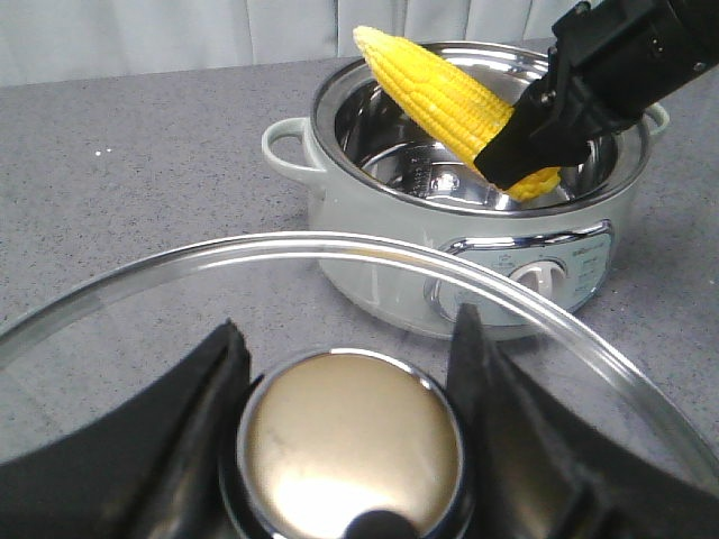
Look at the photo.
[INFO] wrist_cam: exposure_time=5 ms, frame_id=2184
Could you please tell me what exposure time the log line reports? The log line reports an exposure time of 5 ms.
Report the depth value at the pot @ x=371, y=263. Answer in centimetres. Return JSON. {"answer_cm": 20.3}
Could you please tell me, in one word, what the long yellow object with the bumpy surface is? Corn
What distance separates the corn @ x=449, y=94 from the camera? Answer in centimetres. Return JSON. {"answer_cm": 37.5}
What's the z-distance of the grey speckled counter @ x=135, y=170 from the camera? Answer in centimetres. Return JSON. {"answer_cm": 56.5}
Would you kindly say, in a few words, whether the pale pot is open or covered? Open, not covered
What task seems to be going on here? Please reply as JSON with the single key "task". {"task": "moving corn at the open pot with one gripper while the other holds the glass lid"}
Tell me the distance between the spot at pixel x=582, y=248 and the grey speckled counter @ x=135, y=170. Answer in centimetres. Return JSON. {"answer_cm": 43.8}
